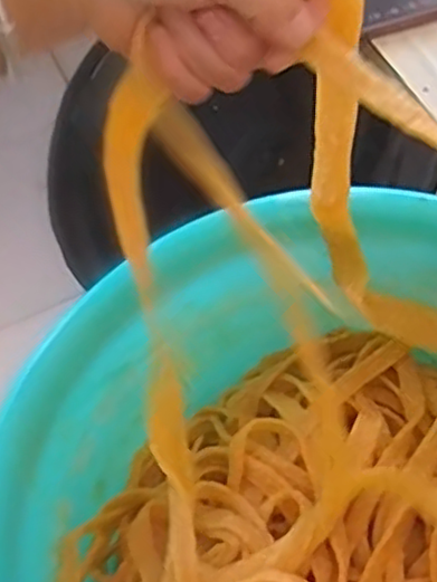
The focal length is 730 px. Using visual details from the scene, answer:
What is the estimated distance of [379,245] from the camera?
46.7 centimetres

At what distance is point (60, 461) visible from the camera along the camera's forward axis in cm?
45.2

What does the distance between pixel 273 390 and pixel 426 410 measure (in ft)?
0.360

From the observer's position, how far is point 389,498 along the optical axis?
45.3 cm

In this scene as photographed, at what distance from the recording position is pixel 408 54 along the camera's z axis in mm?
511

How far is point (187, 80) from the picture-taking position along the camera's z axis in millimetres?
345

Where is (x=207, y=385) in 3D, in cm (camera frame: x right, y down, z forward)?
(-0.8, 7.4, 55.3)

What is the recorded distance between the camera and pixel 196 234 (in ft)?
1.517

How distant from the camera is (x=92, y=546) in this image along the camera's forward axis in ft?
1.545

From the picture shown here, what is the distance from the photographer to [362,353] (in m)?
0.525

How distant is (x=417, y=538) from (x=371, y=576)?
0.159 feet

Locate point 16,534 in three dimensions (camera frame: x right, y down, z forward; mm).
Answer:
(-117, 143, 420)

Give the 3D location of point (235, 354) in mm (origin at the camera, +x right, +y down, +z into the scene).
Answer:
(13, 49, 547)

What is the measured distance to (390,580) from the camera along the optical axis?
43.1 cm
